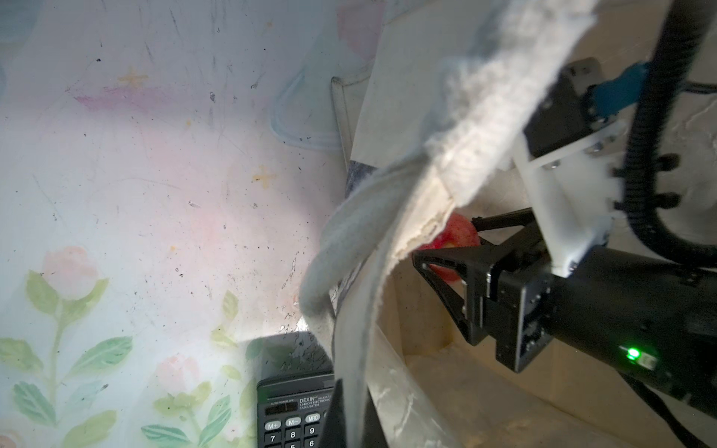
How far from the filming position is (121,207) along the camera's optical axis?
0.784ft

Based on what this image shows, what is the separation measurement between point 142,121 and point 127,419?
0.28 metres

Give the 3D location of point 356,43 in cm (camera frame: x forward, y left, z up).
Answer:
(28.8, -0.8, 21.2)

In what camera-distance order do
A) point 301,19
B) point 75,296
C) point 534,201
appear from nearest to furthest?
point 534,201 → point 75,296 → point 301,19

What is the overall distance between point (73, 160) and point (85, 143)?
1.8cm

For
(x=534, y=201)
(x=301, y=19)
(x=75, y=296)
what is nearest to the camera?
(x=534, y=201)

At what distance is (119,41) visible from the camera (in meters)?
0.23

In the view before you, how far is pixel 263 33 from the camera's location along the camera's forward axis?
25.9 centimetres

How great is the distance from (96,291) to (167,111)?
0.569 ft

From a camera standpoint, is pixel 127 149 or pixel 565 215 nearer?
pixel 565 215

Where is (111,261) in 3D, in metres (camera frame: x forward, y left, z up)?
(0.240, 0.228, -0.017)

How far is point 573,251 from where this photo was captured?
4.99 inches

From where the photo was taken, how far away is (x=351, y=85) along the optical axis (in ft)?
0.95

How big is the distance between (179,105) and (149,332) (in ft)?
0.70

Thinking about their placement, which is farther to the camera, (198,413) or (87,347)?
(198,413)

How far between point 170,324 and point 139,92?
0.21 metres

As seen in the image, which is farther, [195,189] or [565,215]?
[195,189]

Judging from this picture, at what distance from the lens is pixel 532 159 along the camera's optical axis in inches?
4.44

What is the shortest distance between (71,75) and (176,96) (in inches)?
3.07

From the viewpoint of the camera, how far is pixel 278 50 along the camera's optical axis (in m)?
0.27

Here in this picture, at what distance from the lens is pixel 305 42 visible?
272mm

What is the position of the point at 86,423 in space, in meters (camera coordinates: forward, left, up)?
(0.246, 0.259, -0.166)

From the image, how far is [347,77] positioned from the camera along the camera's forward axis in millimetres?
289
